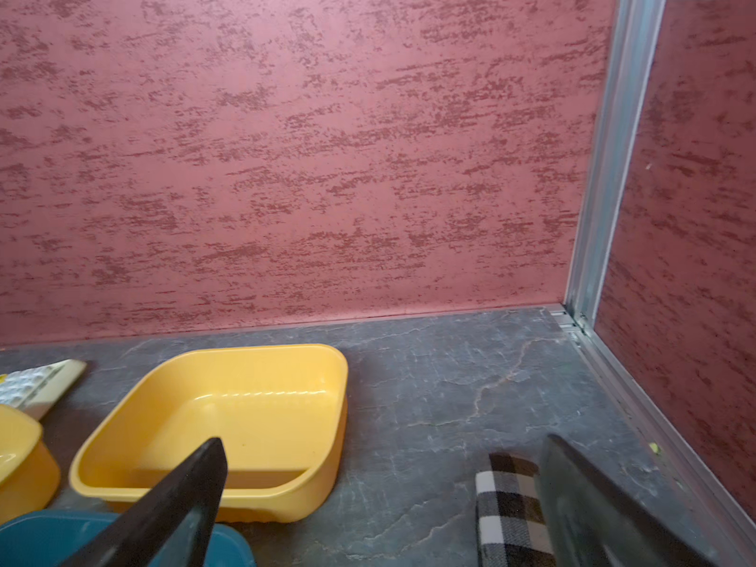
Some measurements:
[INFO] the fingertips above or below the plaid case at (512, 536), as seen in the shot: Above.
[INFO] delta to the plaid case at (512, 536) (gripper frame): Right: 9.4 cm; down: 16.1 cm; forward: 6.1 cm.
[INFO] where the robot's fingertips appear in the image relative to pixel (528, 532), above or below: Above.
